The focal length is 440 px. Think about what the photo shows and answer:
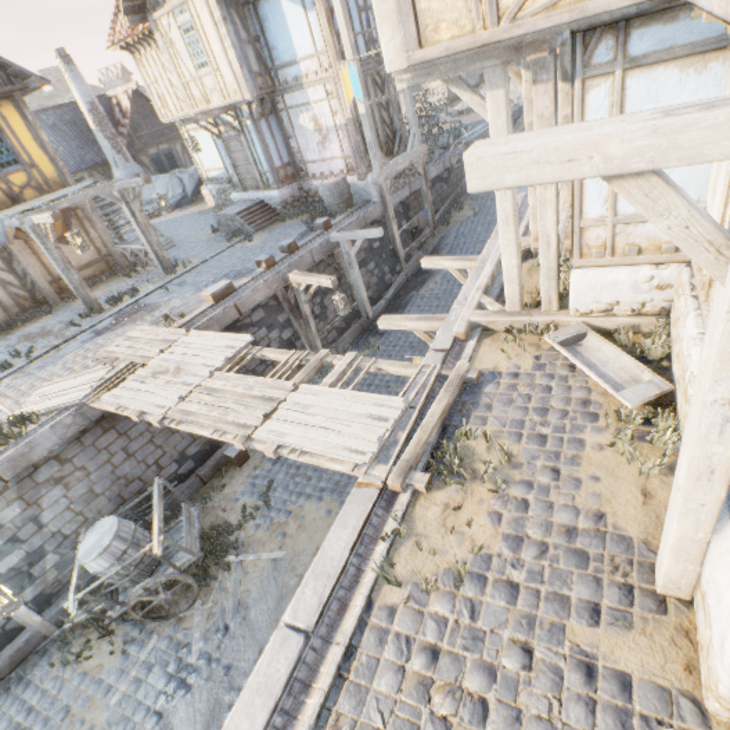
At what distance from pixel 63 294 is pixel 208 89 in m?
8.97

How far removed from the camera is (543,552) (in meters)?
4.23

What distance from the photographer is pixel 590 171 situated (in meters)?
2.02

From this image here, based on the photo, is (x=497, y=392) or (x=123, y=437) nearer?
(x=497, y=392)

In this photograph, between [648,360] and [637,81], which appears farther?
[648,360]

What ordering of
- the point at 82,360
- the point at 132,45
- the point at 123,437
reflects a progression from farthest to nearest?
the point at 132,45 → the point at 82,360 → the point at 123,437

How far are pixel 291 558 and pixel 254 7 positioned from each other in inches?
648

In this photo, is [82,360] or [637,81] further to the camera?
[82,360]

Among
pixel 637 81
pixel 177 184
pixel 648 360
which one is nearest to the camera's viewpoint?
pixel 637 81

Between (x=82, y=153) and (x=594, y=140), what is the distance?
31.8m

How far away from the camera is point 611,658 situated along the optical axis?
3362 millimetres

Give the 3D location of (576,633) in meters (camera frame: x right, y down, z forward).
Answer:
(1.81, 2.30, 3.58)

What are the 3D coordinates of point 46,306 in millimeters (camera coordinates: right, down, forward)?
(-10611, -1895, 15680)

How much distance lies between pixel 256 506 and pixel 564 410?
7.27 metres

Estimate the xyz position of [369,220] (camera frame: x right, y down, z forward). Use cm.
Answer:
(20, -498, 1572)

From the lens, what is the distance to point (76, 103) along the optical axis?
27706 millimetres

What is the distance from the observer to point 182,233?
20.5 m

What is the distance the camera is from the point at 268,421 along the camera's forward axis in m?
6.85

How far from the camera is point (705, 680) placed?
297 cm

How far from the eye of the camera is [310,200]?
18.0 m

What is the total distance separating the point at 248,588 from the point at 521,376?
660 centimetres

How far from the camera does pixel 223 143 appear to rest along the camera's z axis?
1805 cm

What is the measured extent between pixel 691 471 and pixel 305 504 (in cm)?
837
